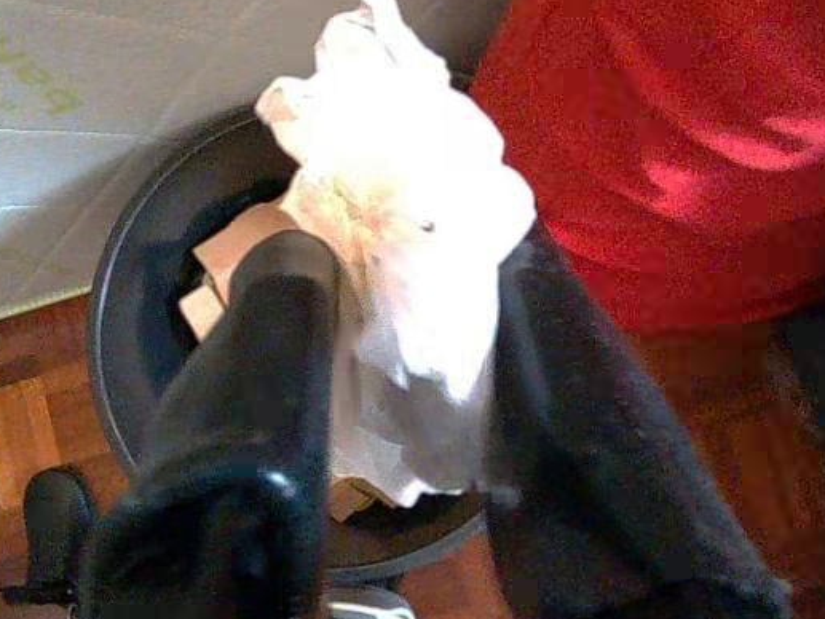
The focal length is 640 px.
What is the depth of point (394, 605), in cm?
35.3
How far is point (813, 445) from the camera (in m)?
0.635
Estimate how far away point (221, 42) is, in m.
0.321
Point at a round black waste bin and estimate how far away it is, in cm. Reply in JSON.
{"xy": [396, 541], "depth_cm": 38.9}
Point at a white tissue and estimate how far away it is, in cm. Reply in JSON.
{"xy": [404, 185], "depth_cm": 7.4}
